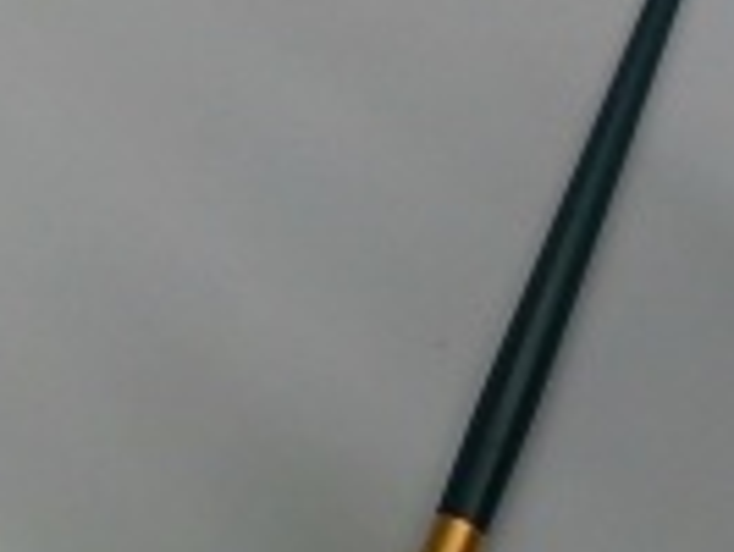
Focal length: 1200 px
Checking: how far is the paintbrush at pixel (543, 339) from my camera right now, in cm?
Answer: 18.1 centimetres
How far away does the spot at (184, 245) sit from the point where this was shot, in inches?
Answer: 7.4 inches
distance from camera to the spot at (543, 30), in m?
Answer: 0.204 metres
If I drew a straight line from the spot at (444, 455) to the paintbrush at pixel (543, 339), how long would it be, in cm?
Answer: 2.3 centimetres
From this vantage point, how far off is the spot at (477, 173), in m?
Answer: 0.194 metres
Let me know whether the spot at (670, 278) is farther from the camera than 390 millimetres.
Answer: No
